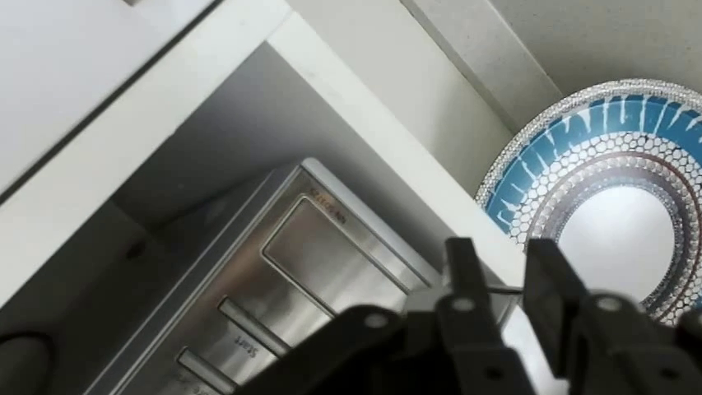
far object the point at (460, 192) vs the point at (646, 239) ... point at (646, 239)
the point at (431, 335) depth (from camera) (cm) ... 12.2
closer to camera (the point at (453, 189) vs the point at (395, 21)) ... point at (453, 189)
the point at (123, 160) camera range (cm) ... 20.7
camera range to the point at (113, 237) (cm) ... 55.9
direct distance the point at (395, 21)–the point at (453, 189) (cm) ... 53.2
